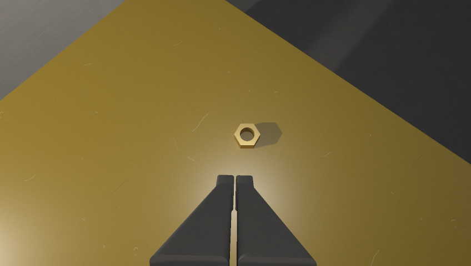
The left/right displacement of the nut relative to the tool tip is 18 mm right.
Seen from the wrist camera, pixel (369,216) is offset from the fingertips by 177 mm right.
Checking pixel (277,190) against pixel (426,142), the one nearer my gripper is pixel (277,190).
Counting only the direction the gripper points, the nut is ahead of the jaw tips by 255 mm.
